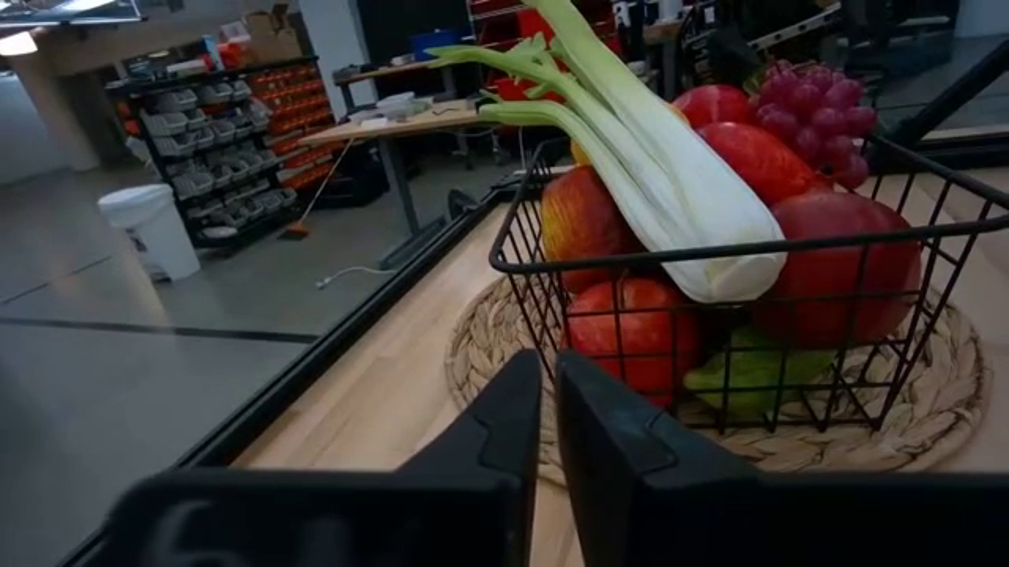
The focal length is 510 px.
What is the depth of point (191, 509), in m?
0.035
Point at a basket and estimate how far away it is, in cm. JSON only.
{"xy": [822, 400], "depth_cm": 29.1}
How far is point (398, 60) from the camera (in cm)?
451.1
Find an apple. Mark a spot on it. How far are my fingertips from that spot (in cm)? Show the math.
Where the fingertips would meet: at (555, 378), depth ≈ 11.0 cm
Apple: at (659, 333), depth ≈ 26.7 cm
Forward = object depth - fingertip depth = 26.7 - 11.0 = 15.7 cm
Right of the fingertips ≈ 6.9 cm
Down from the fingertips ≈ 0.4 cm
Total distance = √(forward² + right² + down²) = √(15.7² + 6.9² + 0.4²) = 17.2 cm
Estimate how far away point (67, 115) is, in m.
4.548
